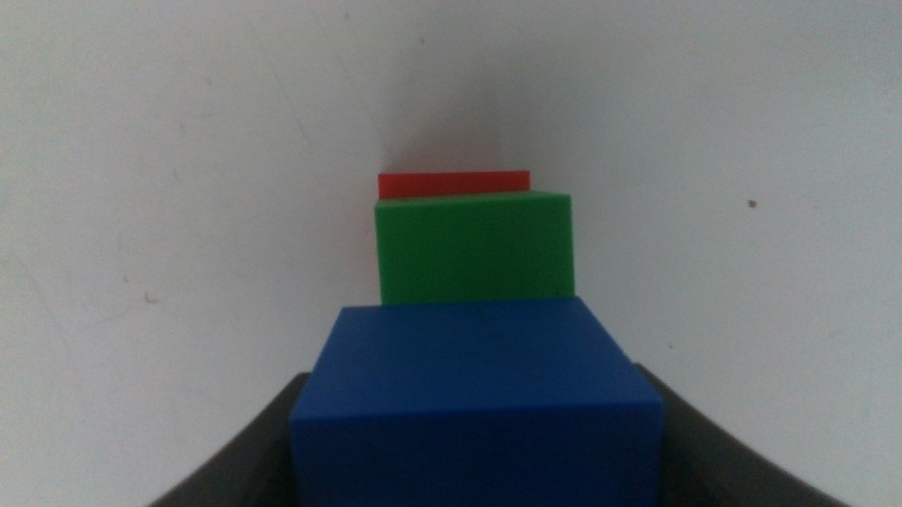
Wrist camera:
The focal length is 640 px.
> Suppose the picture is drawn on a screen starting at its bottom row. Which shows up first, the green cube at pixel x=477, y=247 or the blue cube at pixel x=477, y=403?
the blue cube
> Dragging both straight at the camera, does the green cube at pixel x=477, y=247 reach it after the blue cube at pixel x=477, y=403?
yes
